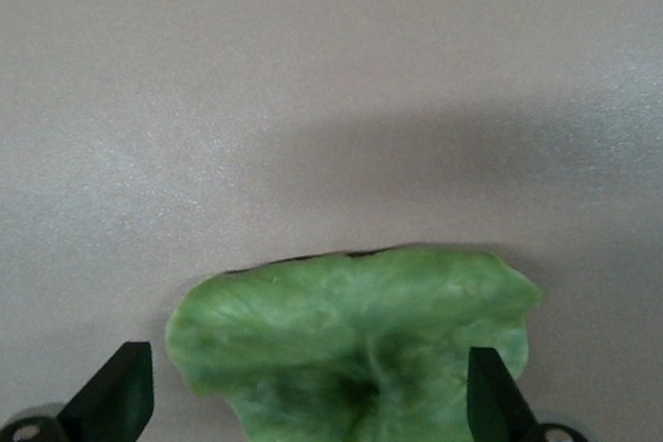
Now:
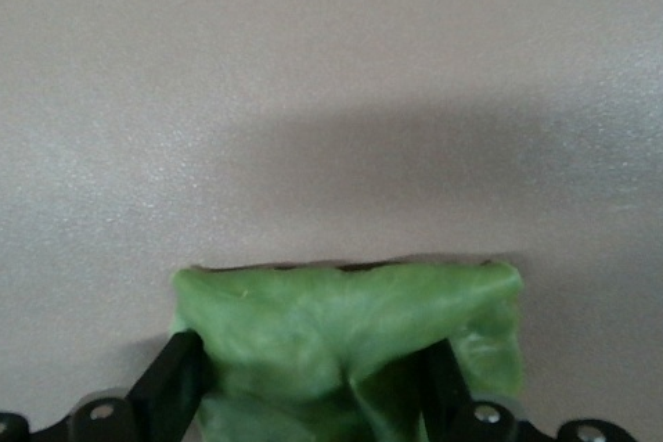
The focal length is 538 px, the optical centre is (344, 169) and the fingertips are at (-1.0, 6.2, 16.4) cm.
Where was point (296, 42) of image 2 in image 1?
[317, 65]
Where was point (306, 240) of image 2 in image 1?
[324, 231]
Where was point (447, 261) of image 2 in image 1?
[444, 249]
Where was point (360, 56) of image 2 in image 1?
[370, 76]
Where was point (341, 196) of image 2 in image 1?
[353, 194]
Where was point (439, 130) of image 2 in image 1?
[436, 139]
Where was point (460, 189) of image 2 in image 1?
[453, 188]
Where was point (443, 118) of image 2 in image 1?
[440, 129]
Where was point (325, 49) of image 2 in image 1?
[341, 71]
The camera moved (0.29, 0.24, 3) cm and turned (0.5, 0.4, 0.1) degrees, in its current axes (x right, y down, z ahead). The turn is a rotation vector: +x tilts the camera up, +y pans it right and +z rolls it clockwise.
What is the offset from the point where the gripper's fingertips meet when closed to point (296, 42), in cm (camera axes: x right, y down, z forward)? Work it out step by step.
Match in image 1: (317, 65)
Lens distortion: small
Corrected for the turn = (317, 65) rotated by (-0.5, -0.4, -0.1) degrees = (313, 70)
Parallax in y = 70 − 42 = 28 px
Pixels from centre = 70 − 169 = -99 px
Depth = (focal length × move down − pixels from centre × move ahead) ÷ parallax = (538 × 0.24 − (-99) × 3) ÷ 28 = (129.12 − (-297)) ÷ 28 = 426.12 ÷ 28 = 15.2 cm
Right of the camera = (x − centre x) × depth ÷ focal length = (296 − 344) × 15.2 ÷ 538 = -1.4 cm
Down from the camera = (y − centre y) × depth ÷ focal length = (42 − 169) × 15.2 ÷ 538 = -3.6 cm
Offset = (right, down, depth) − fingertips = (-1.4, -3.6, 15.2) − (-1.0, 6.2, 16.4) = (-0.4, -9.8, -1.2) cm
Would the fingertips close on that exact spot? no
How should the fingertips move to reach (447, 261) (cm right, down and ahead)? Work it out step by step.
Match in image 1: (444, 249)
Lens distortion: small
Corrected for the turn = (444, 249) rotated by (-0.5, -0.4, -0.1) degrees = (440, 254)
Parallax in x = 440 − 447 = -7 px, too small to triangulate
Depth ≈ 15.3 cm
Right of the camera = (x − centre x) × depth ÷ focal length = (447 − 344) × 15.3 ÷ 538 = 2.9 cm
Down from the camera = (y − centre y) × depth ÷ focal length = (261 − 169) × 15.3 ÷ 538 = 2.6 cm
Offset = (right, down, depth) − fingertips = (2.9, 2.6, 15.3) − (-1.0, 6.2, 16.4) = (3.9, -3.6, -1.1) cm
Would the fingertips close on that exact spot? no
